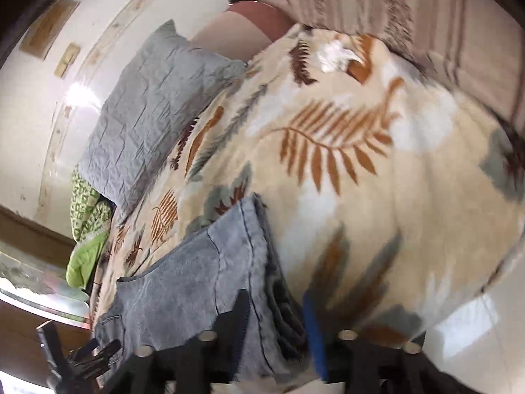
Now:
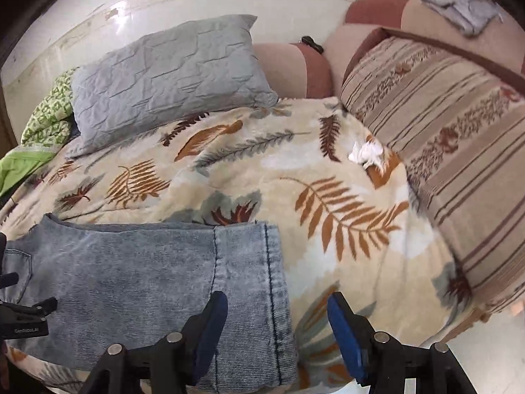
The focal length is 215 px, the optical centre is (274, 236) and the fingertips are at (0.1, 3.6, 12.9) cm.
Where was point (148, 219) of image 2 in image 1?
[176, 243]
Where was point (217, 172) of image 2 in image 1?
[210, 169]
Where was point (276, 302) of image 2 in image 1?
[253, 283]
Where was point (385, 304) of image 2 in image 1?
[413, 231]
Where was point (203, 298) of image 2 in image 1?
[211, 297]
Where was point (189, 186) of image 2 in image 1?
[186, 201]
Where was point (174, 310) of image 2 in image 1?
[198, 315]
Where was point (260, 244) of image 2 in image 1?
[240, 224]
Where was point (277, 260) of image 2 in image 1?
[256, 234]
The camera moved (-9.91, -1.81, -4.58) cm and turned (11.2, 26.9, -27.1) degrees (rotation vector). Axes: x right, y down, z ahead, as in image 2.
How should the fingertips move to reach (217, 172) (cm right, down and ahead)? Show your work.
In image 1: (210, 169)
Lens distortion: small
With the camera's turn undone = (210, 169) rotated by (-11.2, -26.9, 27.1) degrees = (125, 150)
Disparity in x = 125 − 217 = -92 px
Pixels from centre = 125 − 274 = -149 px
Depth = (focal length × move right − pixels from centre × move ahead) ÷ disparity = (215 × (-9.91) − (-149) × (-4.58)) ÷ (-92) = (-2130.65 − 682.42) ÷ (-92) = -2813.07 ÷ (-92) = 30.6 cm
Right of the camera ≈ -8.6 cm
Down from the camera ≈ -9.8 cm
From the fingertips = (right, down, depth) − fingertips = (-8.6, -9.8, 30.6) − (0.1, 3.6, 12.9) = (-8.7, -13.4, 17.7) cm
Would the fingertips close on that exact spot? no
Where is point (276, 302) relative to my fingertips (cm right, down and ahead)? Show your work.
In image 1: (253, 283)
Lens distortion: small
With the camera's turn undone = (253, 283) rotated by (-11.2, -26.9, 27.1) degrees = (97, 296)
Disparity in x = 97 − 276 = -179 px
Pixels from centre = 97 − 274 = -177 px
Depth = (focal length × move right − pixels from centre × move ahead) ÷ disparity = (215 × (-9.91) − (-177) × (-4.58)) ÷ (-179) = (-2130.65 − 810.66) ÷ (-179) = -2941.31 ÷ (-179) = 16.4 cm
Right of the camera ≈ 0.1 cm
Down from the camera ≈ 5.2 cm
From the fingertips = (right, down, depth) − fingertips = (0.1, 5.2, 16.4) − (0.1, 3.6, 12.9) = (0.0, 1.6, 3.5) cm
Would the fingertips close on that exact spot? no
